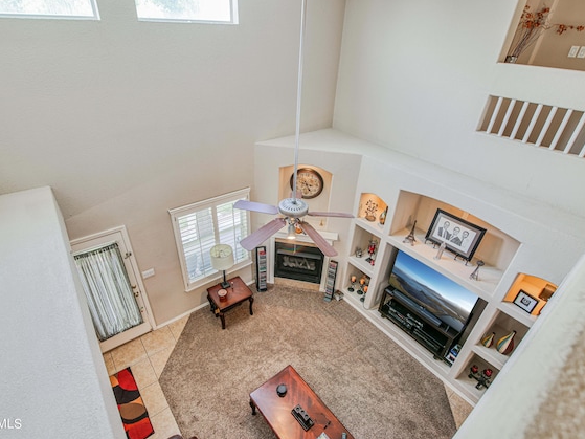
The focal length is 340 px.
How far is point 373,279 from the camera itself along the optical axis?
5723 millimetres

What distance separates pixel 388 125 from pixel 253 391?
438 centimetres

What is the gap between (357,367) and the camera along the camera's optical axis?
204 inches

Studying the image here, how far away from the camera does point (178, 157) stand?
4.65 m

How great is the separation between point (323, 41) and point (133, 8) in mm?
2887

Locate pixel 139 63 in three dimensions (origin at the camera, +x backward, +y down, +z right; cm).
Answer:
(-388, -181, -177)

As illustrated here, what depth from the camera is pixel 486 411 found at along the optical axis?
30 centimetres

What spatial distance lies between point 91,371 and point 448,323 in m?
4.63

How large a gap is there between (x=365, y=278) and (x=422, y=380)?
1.88 m

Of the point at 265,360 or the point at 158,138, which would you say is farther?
the point at 265,360

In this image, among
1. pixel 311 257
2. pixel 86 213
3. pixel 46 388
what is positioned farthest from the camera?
pixel 311 257

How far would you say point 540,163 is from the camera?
3.96m

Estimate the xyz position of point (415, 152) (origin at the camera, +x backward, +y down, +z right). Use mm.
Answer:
(-5141, -1007, 1850)

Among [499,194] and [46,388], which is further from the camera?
[499,194]

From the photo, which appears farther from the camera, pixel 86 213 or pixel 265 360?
pixel 265 360

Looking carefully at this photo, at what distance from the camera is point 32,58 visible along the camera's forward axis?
3255 mm

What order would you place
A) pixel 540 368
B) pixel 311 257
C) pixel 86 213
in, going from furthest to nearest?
pixel 311 257 → pixel 86 213 → pixel 540 368

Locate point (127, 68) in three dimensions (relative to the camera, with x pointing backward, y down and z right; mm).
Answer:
(-3815, -1719, -1888)

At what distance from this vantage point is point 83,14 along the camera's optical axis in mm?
3485

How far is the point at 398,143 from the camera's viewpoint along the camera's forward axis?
5.34 metres

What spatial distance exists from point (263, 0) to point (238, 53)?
30.0 inches

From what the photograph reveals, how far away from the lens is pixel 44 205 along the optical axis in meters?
3.40

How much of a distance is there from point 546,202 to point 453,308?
179 centimetres
